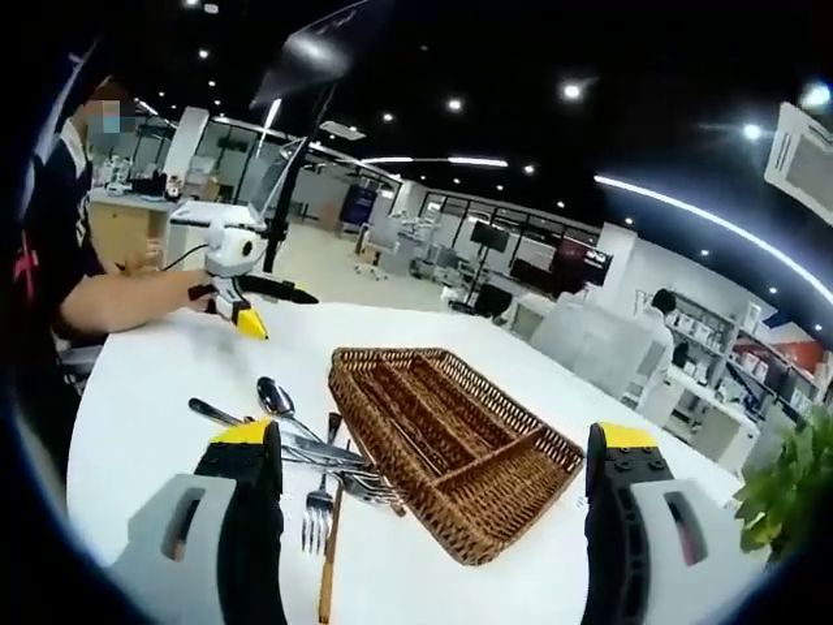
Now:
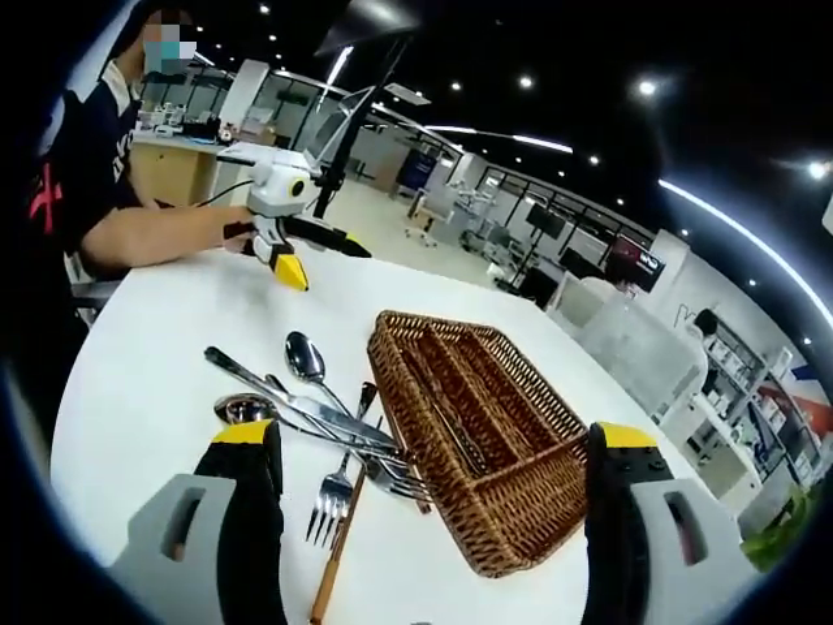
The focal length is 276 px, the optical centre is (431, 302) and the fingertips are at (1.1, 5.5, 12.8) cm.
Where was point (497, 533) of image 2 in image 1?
[468, 523]
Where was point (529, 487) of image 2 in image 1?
[496, 482]
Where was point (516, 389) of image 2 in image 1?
[469, 400]
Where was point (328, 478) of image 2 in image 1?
[311, 495]
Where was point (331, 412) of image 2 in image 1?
[304, 440]
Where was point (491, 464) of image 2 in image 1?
[454, 466]
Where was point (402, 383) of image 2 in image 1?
[361, 408]
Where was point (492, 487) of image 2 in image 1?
[459, 486]
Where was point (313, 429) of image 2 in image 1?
[291, 456]
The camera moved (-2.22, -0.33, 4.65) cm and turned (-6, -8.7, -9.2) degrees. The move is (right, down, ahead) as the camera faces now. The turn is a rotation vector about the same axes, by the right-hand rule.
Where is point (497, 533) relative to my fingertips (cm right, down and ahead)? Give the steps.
Match in image 1: (468, 523)
Lens distortion: too large to triangulate
Estimated depth: about 15.2 cm
Right of the camera: about 5.1 cm
Down from the camera: about 17.8 cm
From the fingertips = (right, down, depth) - fingertips = (5.1, 17.8, 15.2) - (1.1, 5.5, 12.8) = (4.0, 12.3, 2.4) cm
Between the fingers? no
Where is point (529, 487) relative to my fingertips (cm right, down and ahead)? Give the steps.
Match in image 1: (496, 482)
Lens distortion: too large to triangulate
Estimated depth: about 25.6 cm
Right of the camera: about 11.5 cm
Down from the camera: about 21.8 cm
From the fingertips = (right, down, depth) - fingertips = (11.5, 21.8, 25.6) - (1.1, 5.5, 12.8) = (10.4, 16.3, 12.8) cm
Between the fingers? no
